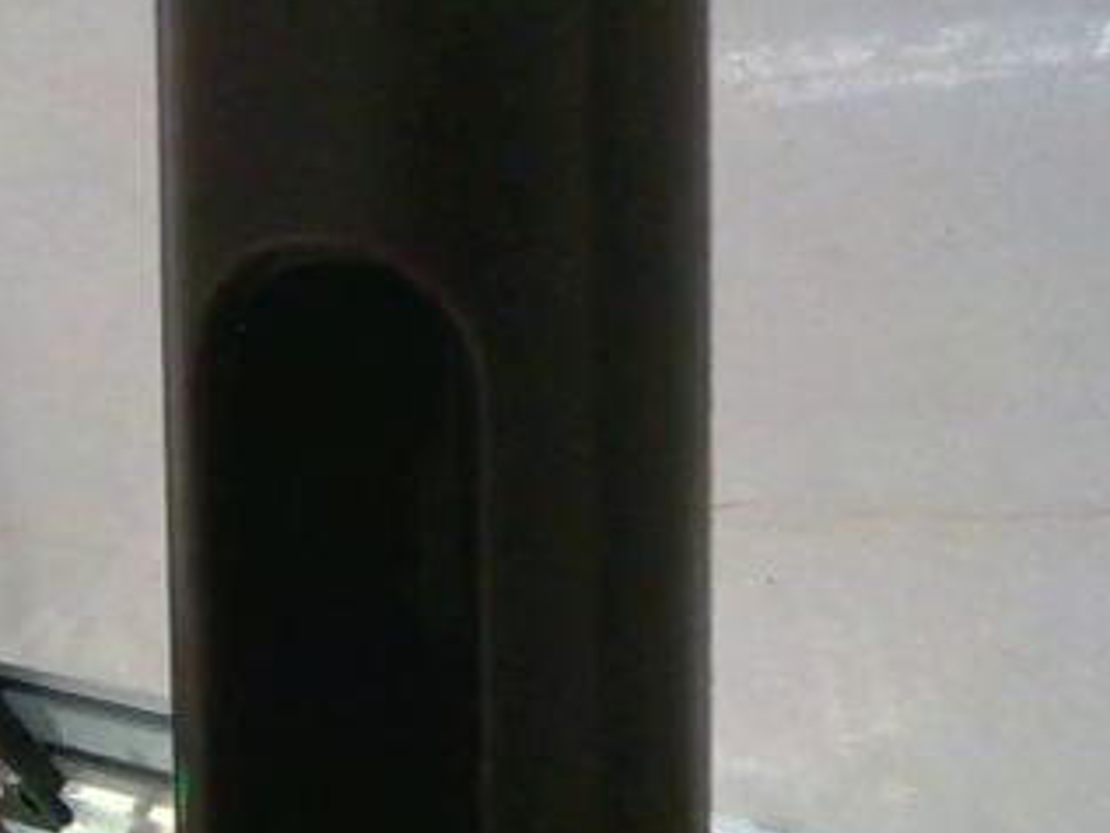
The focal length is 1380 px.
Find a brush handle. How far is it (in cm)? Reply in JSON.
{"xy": [425, 278], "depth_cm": 5.2}
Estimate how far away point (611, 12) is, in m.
0.054
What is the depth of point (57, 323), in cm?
26.2
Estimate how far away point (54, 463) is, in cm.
29.9
